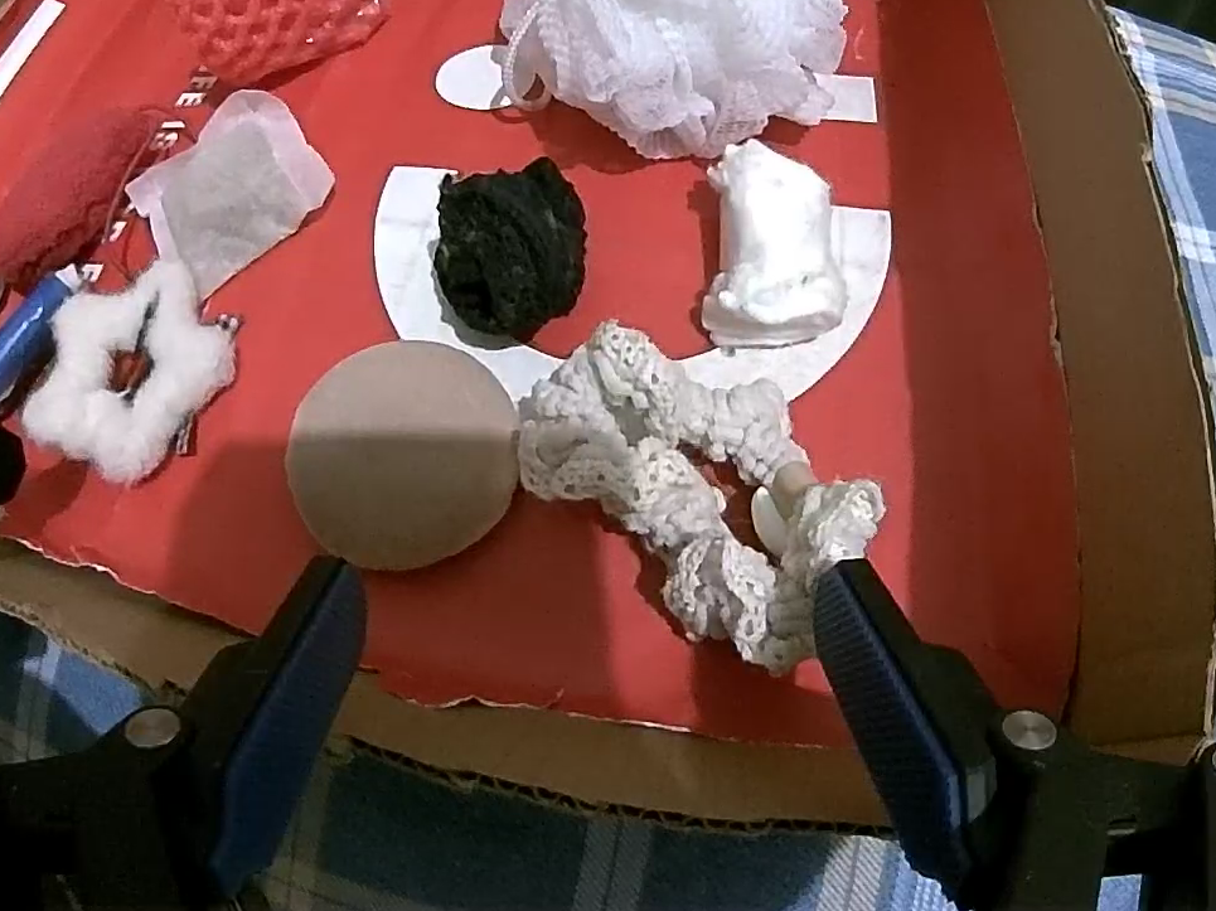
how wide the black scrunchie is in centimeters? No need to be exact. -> 3 cm
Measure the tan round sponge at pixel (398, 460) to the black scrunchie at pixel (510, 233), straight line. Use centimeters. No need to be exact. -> 5 cm
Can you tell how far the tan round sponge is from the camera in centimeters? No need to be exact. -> 16 cm
